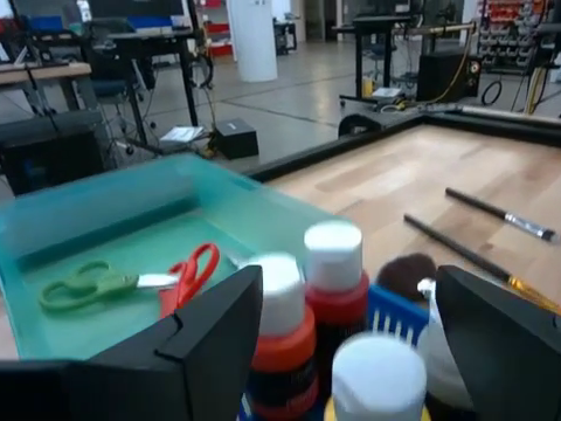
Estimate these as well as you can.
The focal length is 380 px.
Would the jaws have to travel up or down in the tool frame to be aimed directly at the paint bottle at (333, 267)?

Down.

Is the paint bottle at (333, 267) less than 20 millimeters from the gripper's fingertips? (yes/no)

No.

